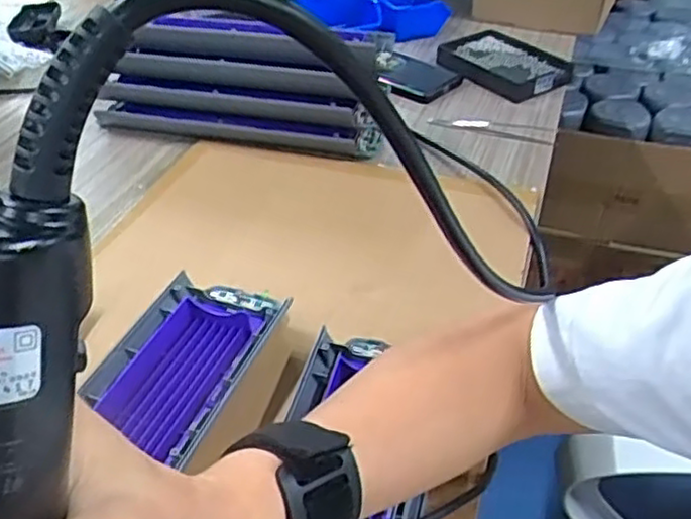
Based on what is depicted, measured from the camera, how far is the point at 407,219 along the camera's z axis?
2.180 ft

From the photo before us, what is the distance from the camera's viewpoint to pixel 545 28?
1046 millimetres

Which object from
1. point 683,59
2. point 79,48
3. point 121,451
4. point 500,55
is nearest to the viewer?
point 79,48

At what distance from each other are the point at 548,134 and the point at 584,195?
0.36m

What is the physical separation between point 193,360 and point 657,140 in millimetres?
812

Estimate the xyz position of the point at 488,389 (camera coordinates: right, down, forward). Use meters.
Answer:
(0.066, 0.060, 0.326)

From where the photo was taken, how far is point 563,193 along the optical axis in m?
1.05

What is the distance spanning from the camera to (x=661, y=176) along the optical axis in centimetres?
102.5

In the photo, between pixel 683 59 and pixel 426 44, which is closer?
pixel 426 44

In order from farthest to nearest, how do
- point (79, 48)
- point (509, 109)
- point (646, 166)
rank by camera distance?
point (646, 166) > point (509, 109) > point (79, 48)

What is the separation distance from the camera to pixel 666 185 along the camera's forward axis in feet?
3.37

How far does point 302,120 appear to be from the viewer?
697 millimetres

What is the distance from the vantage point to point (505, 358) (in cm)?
33.5

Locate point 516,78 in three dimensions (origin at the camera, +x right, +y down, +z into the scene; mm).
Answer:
(203, -214, 838)

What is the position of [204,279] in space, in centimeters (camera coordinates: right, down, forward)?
(-12.6, 1.8, 63.4)

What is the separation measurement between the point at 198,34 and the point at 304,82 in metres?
0.12

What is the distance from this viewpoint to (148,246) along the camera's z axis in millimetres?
612

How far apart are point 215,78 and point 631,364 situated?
0.53m

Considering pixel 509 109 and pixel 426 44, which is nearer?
pixel 509 109

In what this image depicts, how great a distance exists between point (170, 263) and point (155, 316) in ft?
0.51

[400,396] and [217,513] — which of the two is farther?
[400,396]

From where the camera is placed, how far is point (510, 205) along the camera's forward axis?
63.7 centimetres

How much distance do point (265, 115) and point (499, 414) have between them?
45.4 cm
